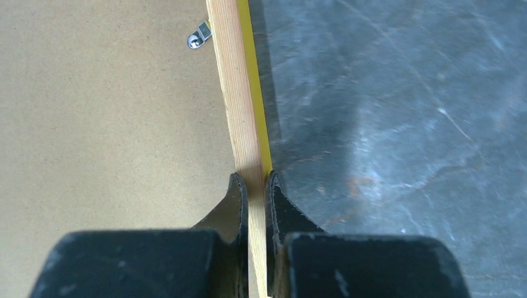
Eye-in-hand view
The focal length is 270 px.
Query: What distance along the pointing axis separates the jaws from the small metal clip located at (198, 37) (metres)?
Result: 0.06 metres
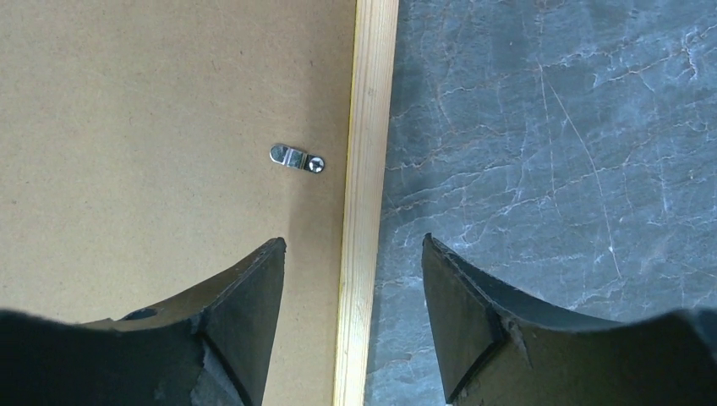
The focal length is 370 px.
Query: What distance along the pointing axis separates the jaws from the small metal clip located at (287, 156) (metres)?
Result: 0.04 metres
